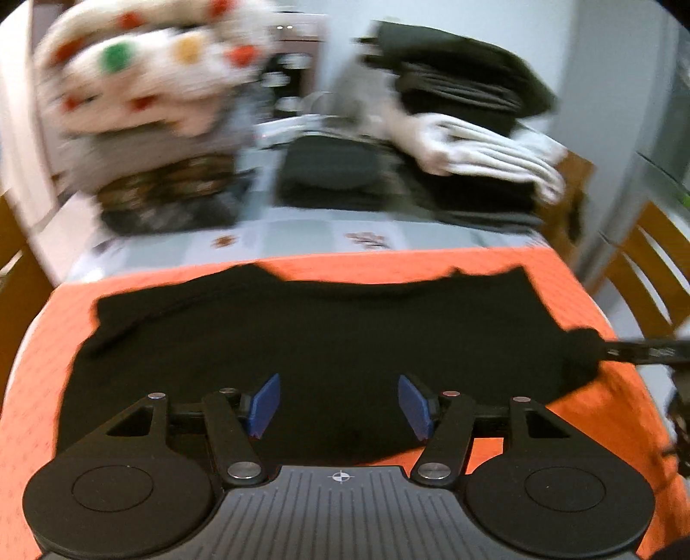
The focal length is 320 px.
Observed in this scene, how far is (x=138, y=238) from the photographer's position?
1.329 feet

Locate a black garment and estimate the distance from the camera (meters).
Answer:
[302,336], 0.292 meters

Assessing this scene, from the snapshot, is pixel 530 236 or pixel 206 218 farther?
pixel 530 236

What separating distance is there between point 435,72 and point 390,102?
0.183m

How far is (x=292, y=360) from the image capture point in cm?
27.4

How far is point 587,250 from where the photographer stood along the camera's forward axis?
1.031 meters

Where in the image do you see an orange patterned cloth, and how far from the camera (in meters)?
(604,414), 0.259 meters

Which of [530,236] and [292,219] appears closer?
[292,219]

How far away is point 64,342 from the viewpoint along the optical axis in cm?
26.1

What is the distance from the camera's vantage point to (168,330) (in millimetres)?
274

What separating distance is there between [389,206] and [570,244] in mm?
679

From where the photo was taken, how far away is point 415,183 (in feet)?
1.829

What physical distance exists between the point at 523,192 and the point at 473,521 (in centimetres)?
57.5

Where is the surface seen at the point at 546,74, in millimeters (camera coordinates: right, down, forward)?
(865, -956, 901)

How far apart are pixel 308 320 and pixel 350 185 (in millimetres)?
256

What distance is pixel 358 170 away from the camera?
0.482 m

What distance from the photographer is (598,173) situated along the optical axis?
0.894m

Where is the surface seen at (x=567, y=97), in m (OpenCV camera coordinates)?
(0.978, -0.879, 0.924)

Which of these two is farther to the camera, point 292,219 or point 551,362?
point 292,219
